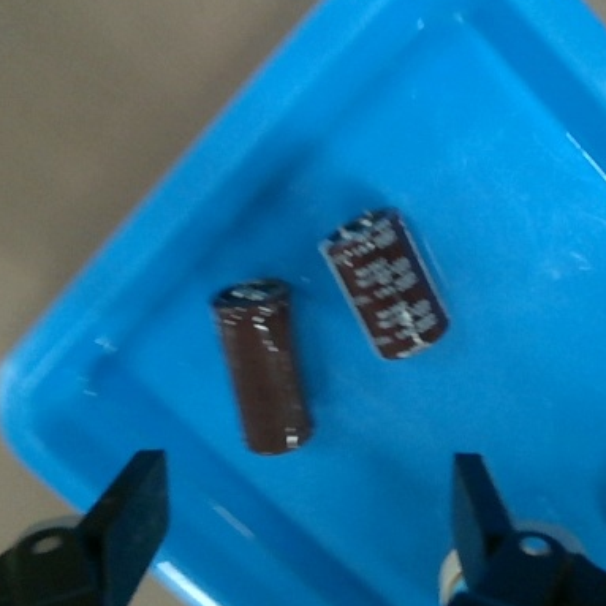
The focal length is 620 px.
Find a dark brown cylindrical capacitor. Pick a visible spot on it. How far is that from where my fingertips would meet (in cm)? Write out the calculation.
Where the fingertips would meet: at (308, 496), depth: about 16.4 cm
Dark brown cylindrical capacitor: at (252, 309), depth: about 21.4 cm
Forward = object depth - fingertip depth = 21.4 - 16.4 = 5.0 cm
Right of the fingertips: about -2.3 cm
Down from the fingertips: about -4.7 cm
Distance = sqrt(forward^2 + right^2 + down^2) = sqrt(5.0^2 + (-2.3)^2 + (-4.7)^2) = 7.2 cm
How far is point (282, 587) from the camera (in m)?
0.276
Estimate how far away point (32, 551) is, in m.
0.108
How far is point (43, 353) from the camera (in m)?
0.228
